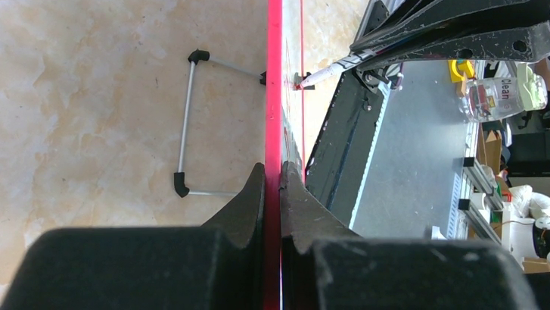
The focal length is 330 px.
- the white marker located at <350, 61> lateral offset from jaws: right 6 cm
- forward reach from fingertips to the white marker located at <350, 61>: 12 cm
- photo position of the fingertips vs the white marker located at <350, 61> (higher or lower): lower
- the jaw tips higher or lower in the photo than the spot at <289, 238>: higher
